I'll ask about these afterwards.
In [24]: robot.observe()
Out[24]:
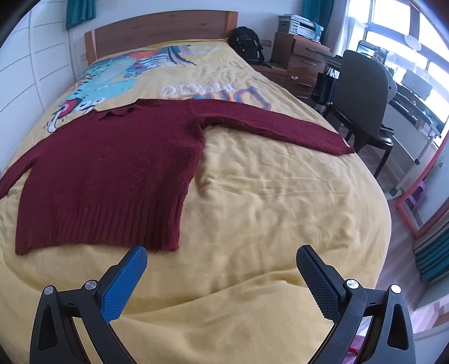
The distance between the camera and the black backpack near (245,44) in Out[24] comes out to 1341 mm.
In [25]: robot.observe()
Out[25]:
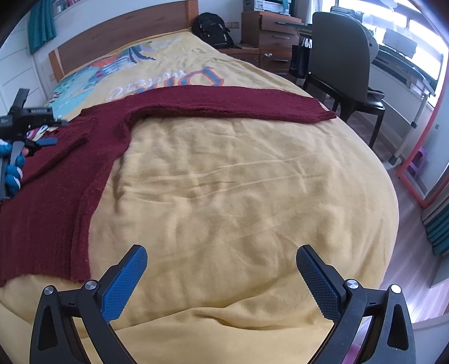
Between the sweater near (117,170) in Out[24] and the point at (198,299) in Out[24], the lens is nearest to the point at (198,299) in Out[24].
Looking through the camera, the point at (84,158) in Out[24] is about 305 mm away.
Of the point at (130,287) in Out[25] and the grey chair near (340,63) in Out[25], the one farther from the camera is the grey chair near (340,63) in Out[25].
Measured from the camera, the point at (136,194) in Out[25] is 215 mm away.
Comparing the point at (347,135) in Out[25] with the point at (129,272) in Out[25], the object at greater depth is the point at (347,135) in Out[25].
